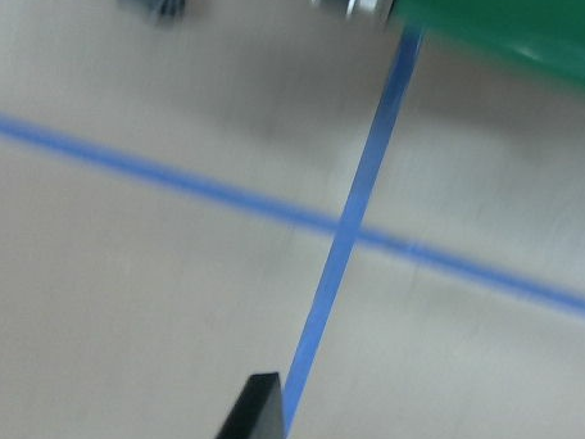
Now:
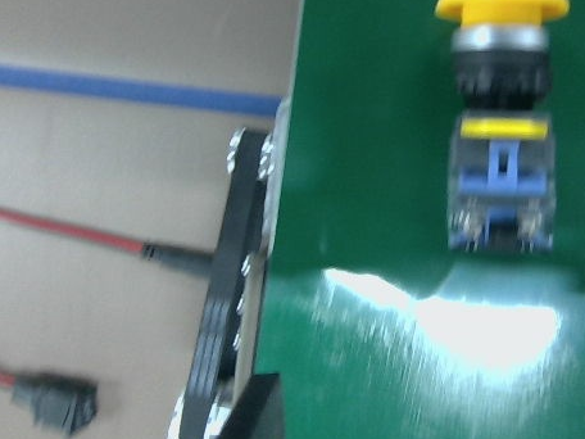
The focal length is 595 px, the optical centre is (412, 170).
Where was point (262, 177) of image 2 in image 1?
out of view
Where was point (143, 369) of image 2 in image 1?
out of view
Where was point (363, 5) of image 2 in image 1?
out of view
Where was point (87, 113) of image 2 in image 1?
out of view
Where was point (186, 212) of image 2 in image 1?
out of view
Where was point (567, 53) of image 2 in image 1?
out of view
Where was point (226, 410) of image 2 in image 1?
out of view
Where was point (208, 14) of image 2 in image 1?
out of view
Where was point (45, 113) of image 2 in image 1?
out of view
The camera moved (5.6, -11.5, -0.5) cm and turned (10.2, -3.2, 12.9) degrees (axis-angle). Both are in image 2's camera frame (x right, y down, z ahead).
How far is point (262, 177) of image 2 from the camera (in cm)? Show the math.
Same point in image 1: out of view, so can't triangulate
Depth ≈ 22.7 cm
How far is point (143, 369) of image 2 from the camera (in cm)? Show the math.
Same point in image 1: out of view, so can't triangulate
Depth ≈ 28.4 cm
